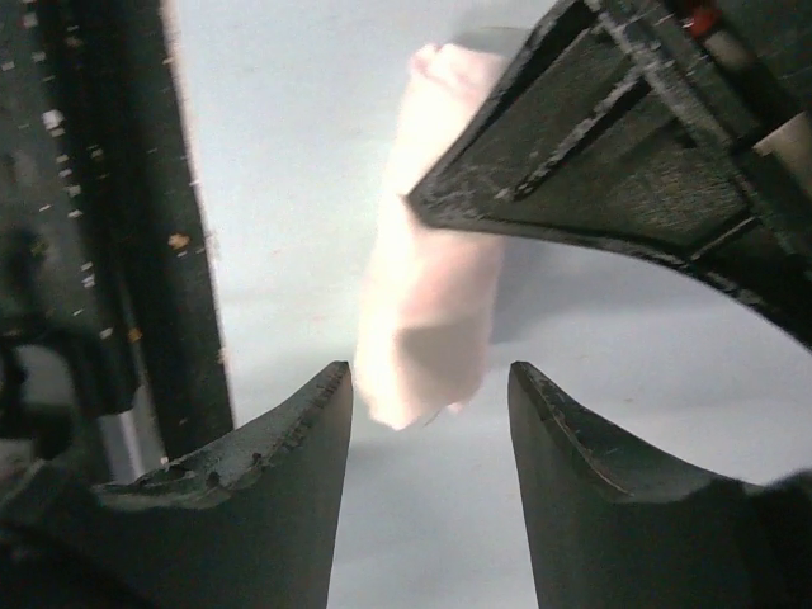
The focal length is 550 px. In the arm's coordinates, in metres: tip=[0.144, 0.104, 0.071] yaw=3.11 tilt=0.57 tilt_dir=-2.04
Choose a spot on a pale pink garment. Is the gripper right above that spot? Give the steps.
Pale pink garment: pixel (433, 267)
Spot straight below the gripper: (410, 334)
Gap right in the picture: about 0.008 m
Gap up in the picture: about 0.020 m
Picture right, in the arm's axes = (cos(yaw), sin(yaw)) = (cos(3.11), sin(3.11)) = (-1.000, 0.032)
Picture up, in the arm's axes = (-sin(yaw), cos(yaw)) = (-0.032, -1.000)
Move = gap right * picture right + gap up * picture up = 0.008 * (-1.000, 0.032) + 0.020 * (-0.032, -1.000) = (-0.009, -0.020) m
Goal = tip + move = (0.144, 0.104) + (-0.009, -0.020) = (0.135, 0.084) m
Distance to move = sqrt((-0.009)^2 + (-0.020)^2) = 0.022 m
Lined up (within 0.02 m)? 0.022 >= 0.02, so no
